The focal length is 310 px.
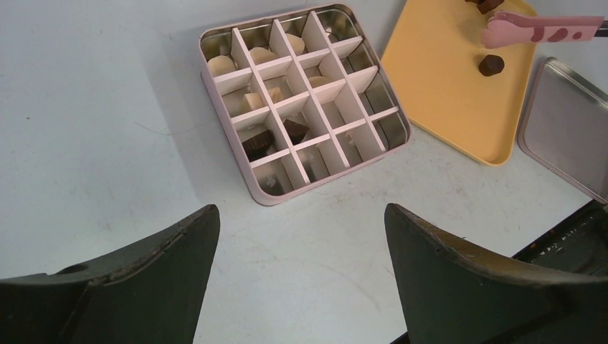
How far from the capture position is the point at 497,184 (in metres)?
0.42

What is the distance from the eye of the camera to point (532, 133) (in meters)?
0.46

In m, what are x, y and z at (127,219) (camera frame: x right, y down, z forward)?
(-0.173, 0.046, 0.297)

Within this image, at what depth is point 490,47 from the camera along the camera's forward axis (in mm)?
430

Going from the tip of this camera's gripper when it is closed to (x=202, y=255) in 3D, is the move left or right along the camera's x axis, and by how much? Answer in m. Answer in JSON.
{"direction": "left", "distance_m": 0.039}

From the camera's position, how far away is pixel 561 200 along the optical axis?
44.6cm

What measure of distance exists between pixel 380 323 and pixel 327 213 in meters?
0.13

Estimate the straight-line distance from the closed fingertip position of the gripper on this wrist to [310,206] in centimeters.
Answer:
19.9

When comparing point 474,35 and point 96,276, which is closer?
point 96,276

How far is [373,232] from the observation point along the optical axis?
1.179ft

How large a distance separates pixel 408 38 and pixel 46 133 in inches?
17.66

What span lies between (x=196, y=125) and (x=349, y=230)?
0.21 meters

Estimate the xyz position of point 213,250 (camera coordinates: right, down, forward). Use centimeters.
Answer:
(-4.2, 3.5, 13.9)

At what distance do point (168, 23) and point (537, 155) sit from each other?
52.5 cm

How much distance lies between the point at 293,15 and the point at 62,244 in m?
0.32

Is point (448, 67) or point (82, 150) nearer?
point (82, 150)

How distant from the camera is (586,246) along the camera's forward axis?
434 mm

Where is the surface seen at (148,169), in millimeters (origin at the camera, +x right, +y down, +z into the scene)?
(-161, -3, 311)

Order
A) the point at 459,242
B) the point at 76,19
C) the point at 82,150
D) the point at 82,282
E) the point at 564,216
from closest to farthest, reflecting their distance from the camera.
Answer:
1. the point at 82,282
2. the point at 459,242
3. the point at 82,150
4. the point at 76,19
5. the point at 564,216

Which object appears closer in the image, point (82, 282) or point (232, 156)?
point (82, 282)

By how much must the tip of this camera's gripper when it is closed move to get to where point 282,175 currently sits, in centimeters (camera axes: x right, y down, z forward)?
(-2.4, -1.5, 19.3)

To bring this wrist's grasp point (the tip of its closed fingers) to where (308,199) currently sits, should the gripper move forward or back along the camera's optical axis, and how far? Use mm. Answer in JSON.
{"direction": "forward", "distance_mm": 199}

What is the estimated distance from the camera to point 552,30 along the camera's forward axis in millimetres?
384

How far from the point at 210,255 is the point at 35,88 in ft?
1.00

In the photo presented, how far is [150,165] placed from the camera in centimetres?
31.3

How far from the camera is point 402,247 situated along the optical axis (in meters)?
0.12

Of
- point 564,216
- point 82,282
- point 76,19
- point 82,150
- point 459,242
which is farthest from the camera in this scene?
point 564,216
